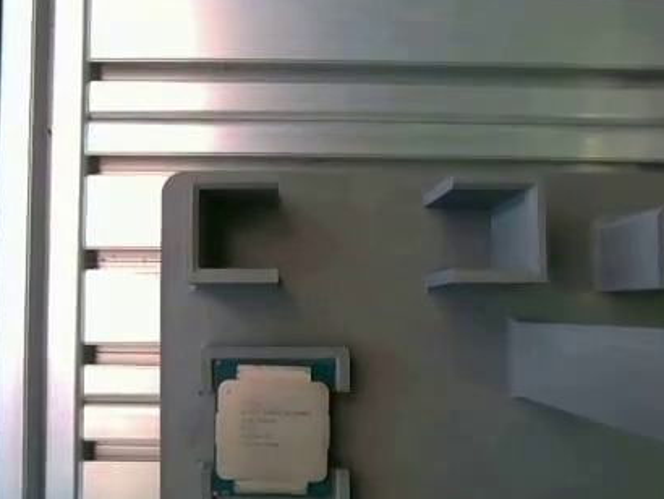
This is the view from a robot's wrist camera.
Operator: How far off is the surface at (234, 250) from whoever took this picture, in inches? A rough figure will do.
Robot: 10 inches
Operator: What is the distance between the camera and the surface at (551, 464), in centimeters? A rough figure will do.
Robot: 27 centimeters
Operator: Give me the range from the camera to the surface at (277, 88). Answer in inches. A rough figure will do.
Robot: 11 inches
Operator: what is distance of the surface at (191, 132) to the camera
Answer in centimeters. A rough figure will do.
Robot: 27 centimeters
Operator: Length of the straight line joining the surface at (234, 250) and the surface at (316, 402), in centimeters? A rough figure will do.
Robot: 7 centimeters
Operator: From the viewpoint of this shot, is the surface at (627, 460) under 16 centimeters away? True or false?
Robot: false
